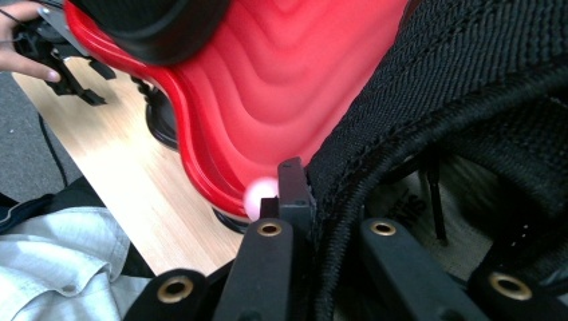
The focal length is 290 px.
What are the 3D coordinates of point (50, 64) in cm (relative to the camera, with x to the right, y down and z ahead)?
(-31.9, -13.1, 39.5)

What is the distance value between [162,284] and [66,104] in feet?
2.039

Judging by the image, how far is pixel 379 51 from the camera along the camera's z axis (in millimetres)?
196

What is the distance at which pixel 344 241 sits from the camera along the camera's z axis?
0.243 feet

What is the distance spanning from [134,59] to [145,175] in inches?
13.35

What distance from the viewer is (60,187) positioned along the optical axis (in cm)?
106.7

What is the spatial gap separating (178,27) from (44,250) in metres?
0.466

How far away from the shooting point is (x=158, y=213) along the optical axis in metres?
0.499

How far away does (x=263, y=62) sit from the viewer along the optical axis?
0.707ft

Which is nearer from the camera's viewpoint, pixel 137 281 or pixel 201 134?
pixel 201 134

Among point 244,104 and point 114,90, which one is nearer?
point 244,104

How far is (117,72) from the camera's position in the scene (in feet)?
1.850

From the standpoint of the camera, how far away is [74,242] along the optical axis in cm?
50.8

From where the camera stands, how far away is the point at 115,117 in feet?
1.767

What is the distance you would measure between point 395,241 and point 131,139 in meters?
0.557

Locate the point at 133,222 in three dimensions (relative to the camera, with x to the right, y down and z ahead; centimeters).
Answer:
(-25.3, 10.6, 48.9)

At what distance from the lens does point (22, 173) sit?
1067 mm

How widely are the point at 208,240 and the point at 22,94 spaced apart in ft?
3.892

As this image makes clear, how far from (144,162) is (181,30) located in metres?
0.388

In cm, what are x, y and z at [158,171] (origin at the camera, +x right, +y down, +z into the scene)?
(-22.3, 2.1, 51.9)

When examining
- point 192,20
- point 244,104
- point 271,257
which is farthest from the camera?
point 244,104

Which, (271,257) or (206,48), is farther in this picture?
(206,48)

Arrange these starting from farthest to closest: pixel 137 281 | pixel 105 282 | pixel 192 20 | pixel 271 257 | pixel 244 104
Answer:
pixel 137 281 > pixel 105 282 > pixel 244 104 > pixel 192 20 > pixel 271 257
